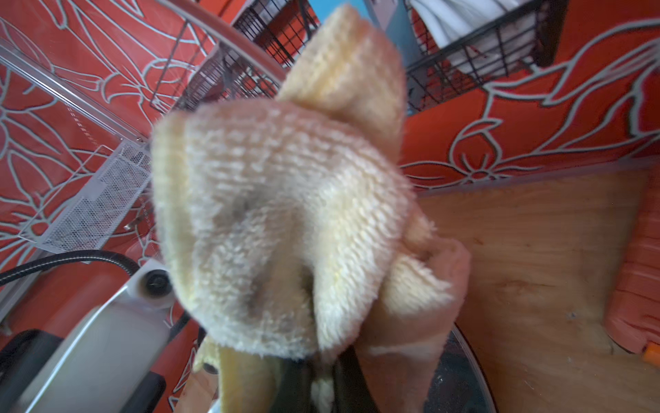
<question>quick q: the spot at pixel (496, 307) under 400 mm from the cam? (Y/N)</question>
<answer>Y.</answer>
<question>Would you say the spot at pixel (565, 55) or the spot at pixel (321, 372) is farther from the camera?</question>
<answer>spot at pixel (565, 55)</answer>
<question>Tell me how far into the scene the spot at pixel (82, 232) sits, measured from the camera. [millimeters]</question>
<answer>478</answer>
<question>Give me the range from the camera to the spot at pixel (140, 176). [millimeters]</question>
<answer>590</answer>
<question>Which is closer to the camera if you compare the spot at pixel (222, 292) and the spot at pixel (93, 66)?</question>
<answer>spot at pixel (222, 292)</answer>
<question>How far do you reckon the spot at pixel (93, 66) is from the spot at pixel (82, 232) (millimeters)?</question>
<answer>324</answer>
